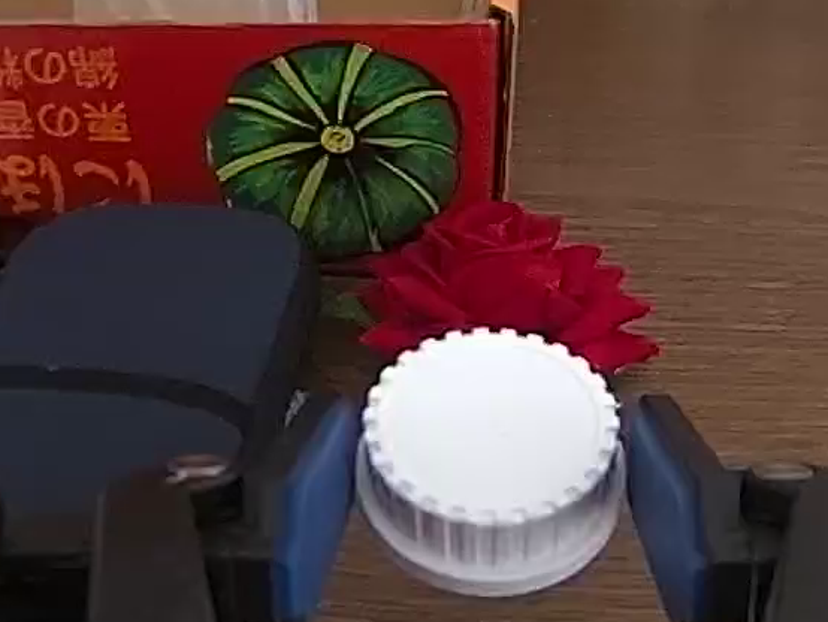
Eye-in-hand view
Which of the red rose seen at (492, 262) or the round white ribbed cap seen at (492, 437) would a ball rolled straight from the camera at constant speed hit first, if aimed at each in turn?
a) the red rose b) the round white ribbed cap
b

Moving straight from the camera at a steady speed, which of the round white ribbed cap seen at (492, 437) or the red rose seen at (492, 262) would be reached later?
a) the round white ribbed cap b) the red rose
b

